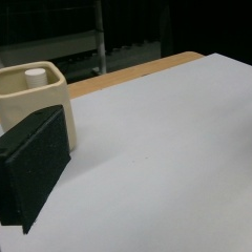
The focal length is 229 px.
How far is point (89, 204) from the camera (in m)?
0.266
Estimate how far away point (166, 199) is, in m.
0.274
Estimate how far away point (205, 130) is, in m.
0.385
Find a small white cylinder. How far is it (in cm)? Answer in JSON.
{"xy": [36, 78], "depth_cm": 29.5}
